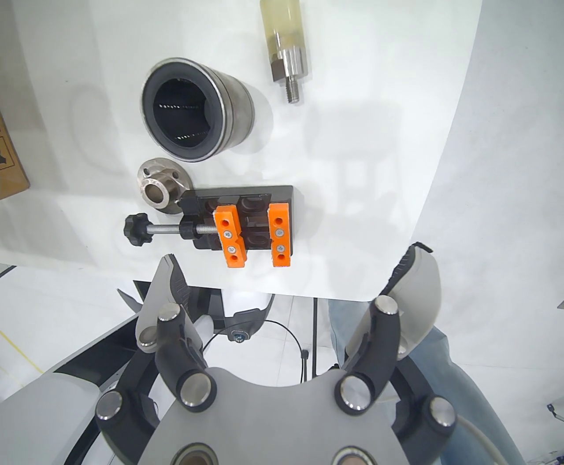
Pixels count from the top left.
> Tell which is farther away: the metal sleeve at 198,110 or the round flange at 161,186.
round flange
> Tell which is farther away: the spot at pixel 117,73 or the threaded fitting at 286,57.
spot at pixel 117,73
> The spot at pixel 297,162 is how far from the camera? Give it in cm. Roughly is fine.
19
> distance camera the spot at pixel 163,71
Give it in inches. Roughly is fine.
4
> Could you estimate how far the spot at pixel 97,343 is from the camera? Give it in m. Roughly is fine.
0.50
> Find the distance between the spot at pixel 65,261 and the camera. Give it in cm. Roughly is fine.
31
